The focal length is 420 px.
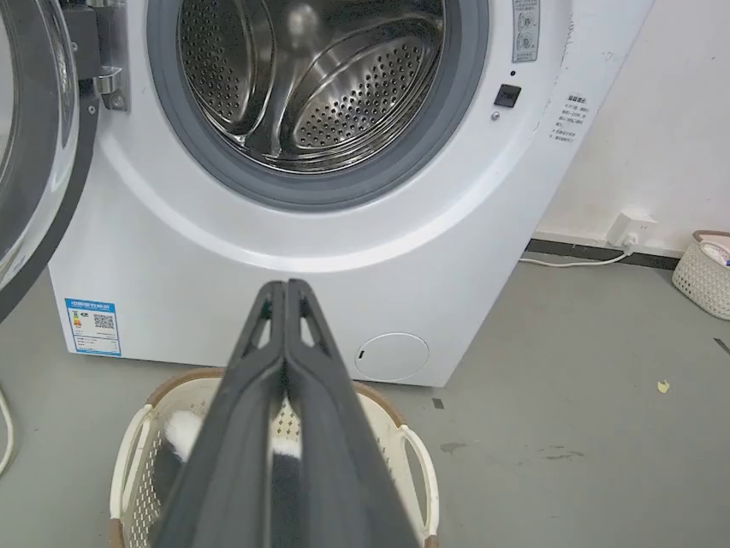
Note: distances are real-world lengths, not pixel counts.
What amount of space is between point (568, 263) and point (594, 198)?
190mm

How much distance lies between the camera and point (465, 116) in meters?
0.48

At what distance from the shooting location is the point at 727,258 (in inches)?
47.94

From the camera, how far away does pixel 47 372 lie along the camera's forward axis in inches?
22.28

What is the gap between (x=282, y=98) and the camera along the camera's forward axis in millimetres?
760

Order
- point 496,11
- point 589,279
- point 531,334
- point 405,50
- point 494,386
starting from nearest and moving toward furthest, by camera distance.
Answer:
point 496,11
point 405,50
point 494,386
point 531,334
point 589,279

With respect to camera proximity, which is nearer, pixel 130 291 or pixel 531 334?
pixel 130 291

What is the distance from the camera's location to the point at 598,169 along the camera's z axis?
1.16 meters

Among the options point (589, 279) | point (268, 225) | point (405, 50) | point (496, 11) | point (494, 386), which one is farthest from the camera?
point (589, 279)

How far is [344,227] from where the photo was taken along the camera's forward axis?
530 millimetres

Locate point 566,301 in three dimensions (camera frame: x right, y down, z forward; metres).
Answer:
(0.492, 0.069, 1.118)

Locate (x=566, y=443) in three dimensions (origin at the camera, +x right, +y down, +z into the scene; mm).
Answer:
(330, 281, 746)

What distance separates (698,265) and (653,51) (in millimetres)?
595

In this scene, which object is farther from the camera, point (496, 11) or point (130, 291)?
point (130, 291)

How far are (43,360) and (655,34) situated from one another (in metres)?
1.36

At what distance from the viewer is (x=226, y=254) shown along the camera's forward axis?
51.0cm

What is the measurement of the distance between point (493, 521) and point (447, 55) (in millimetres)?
591

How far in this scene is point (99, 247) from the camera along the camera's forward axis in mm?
475

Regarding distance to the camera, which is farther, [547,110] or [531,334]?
[531,334]

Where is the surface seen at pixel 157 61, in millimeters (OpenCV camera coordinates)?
(-206, -213, 386)

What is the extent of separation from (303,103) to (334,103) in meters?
0.06

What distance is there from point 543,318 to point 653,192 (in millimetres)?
525

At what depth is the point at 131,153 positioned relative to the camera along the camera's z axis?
433 mm
